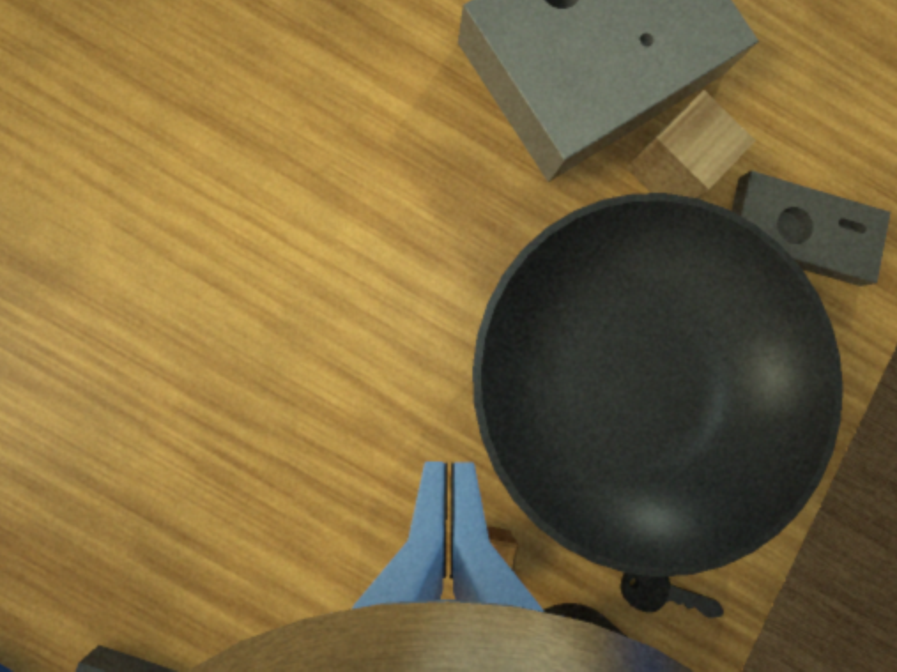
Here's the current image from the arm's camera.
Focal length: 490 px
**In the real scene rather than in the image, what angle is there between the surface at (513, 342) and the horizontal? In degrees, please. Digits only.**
42

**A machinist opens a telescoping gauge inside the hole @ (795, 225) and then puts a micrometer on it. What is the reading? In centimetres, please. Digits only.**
1.6

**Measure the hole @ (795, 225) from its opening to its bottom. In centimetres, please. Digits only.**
0.6

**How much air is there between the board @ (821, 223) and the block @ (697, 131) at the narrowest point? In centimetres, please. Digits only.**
1.3

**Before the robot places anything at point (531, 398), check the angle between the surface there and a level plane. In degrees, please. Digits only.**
29

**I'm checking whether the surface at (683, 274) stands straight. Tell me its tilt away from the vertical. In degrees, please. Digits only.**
54

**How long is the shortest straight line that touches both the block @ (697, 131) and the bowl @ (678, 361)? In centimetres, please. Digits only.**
0.8

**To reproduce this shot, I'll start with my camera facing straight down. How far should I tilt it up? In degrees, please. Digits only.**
6

